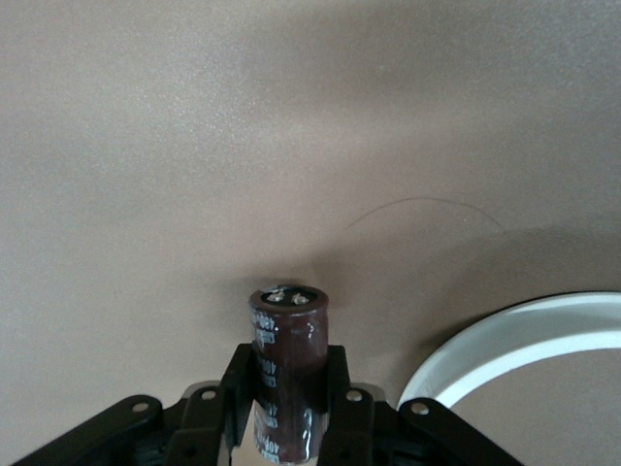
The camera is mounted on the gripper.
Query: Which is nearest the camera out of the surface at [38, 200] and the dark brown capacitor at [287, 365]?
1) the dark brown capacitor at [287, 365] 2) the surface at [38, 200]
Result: 1
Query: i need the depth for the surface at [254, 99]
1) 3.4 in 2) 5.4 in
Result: 2
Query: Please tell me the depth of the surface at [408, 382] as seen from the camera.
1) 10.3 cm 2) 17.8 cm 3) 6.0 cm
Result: 2
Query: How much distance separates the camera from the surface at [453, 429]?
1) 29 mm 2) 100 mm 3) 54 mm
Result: 2
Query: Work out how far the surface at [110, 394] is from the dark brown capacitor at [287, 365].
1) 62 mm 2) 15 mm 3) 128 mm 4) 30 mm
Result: 3
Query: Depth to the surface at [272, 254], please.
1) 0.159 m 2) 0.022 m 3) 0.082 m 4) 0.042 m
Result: 1
